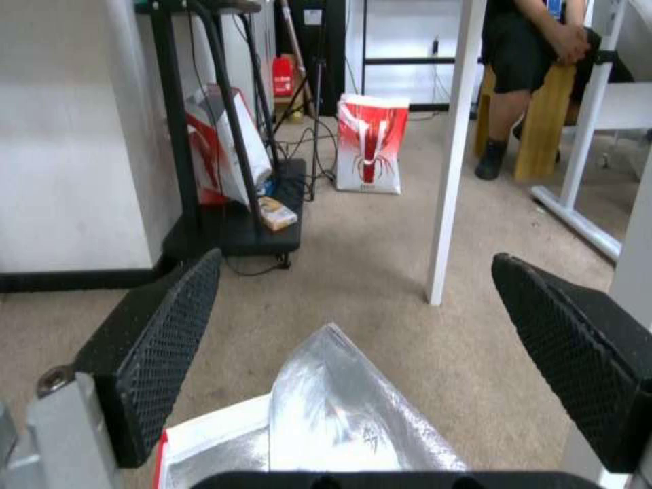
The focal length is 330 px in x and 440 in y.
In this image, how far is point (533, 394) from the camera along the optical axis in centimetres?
65.8

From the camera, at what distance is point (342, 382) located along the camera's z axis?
36.3cm

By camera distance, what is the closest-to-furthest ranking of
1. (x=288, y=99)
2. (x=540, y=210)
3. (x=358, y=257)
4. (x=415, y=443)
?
(x=415, y=443)
(x=358, y=257)
(x=540, y=210)
(x=288, y=99)

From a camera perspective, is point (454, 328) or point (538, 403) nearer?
point (538, 403)

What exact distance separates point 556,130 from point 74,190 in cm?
194.3

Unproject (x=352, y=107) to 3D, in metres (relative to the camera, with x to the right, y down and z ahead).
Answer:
(0.104, -0.432, 1.384)

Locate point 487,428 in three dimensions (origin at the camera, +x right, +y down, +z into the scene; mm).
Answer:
(297, 255, 605)

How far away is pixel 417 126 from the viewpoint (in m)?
2.376

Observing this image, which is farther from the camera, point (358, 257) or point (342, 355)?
point (358, 257)

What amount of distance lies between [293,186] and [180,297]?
123.0 centimetres

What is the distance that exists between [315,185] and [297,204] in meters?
0.349

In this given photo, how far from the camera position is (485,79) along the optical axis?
1705mm

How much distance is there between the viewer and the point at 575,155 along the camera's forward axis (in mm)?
1162

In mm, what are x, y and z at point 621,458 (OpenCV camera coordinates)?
(65, 35, 72)

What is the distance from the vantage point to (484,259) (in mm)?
1045

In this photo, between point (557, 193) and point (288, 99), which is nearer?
point (557, 193)

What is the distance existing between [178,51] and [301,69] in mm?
1651

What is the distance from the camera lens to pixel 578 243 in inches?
43.94

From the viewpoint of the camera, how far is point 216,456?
292 mm

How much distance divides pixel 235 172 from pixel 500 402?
0.843m

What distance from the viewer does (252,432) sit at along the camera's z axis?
30.0cm

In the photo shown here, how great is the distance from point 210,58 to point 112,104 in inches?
19.46

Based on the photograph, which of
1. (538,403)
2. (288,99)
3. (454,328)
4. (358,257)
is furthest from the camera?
(288,99)
